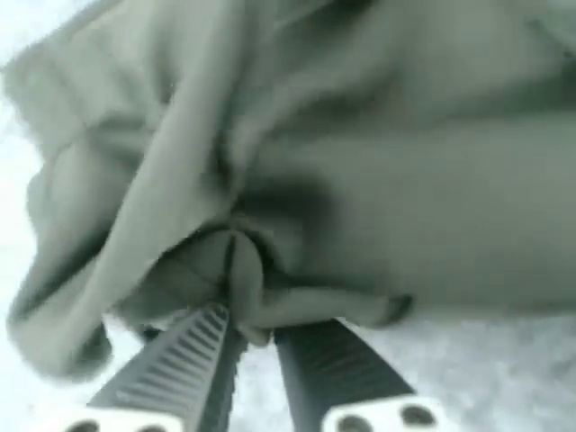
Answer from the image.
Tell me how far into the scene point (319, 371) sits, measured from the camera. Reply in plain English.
Roughly 107 millimetres from the viewpoint.

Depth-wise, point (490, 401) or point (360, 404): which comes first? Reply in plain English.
Point (360, 404) is closer.

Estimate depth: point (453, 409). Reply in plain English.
136 millimetres from the camera.

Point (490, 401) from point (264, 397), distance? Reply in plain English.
I'd say 75 millimetres.

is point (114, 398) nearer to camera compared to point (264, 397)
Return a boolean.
true

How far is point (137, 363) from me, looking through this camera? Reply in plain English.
I'd estimate 108 millimetres.

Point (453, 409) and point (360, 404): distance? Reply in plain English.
I get 65 millimetres.

